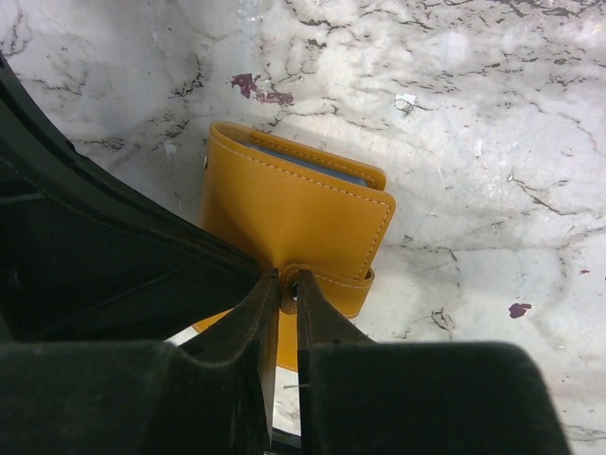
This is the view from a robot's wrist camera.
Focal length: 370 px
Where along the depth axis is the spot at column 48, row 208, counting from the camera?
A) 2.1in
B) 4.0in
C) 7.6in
B) 4.0in

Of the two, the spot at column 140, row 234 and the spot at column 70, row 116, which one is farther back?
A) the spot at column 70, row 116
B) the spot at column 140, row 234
A) the spot at column 70, row 116

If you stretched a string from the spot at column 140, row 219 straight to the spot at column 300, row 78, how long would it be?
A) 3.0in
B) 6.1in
A) 3.0in

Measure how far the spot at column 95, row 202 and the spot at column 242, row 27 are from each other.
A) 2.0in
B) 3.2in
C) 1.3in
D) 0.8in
B) 3.2in

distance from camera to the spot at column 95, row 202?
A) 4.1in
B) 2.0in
A) 4.1in

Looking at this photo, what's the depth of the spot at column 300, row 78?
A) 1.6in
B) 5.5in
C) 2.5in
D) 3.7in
B) 5.5in

